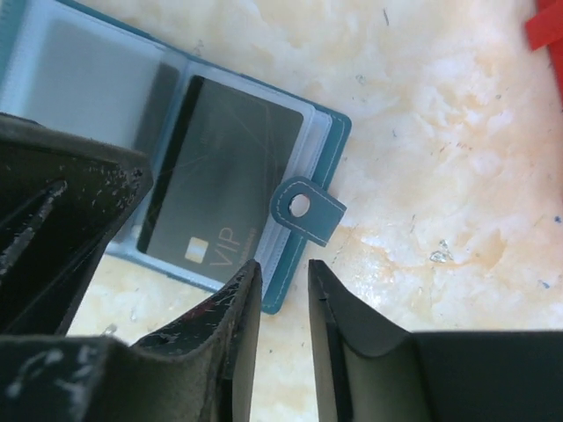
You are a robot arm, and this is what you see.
How much approach distance remains between the fingertips and the grey credit card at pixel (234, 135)? -> About 0.056 metres
left or right of the gripper, the grey credit card? -> Left
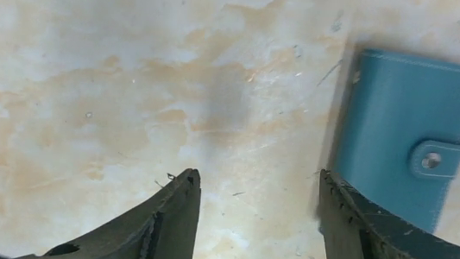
How much approach distance remains between the fingertips and the teal card holder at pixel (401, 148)? -> About 0.039 metres
left or right of the gripper, the teal card holder? -> Right
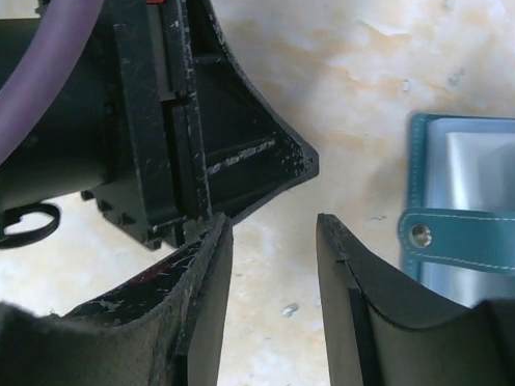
How much approach distance remains between the fingertips and the card holder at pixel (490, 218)? -> About 0.010 metres
left or right of the gripper, the card holder? -> Right
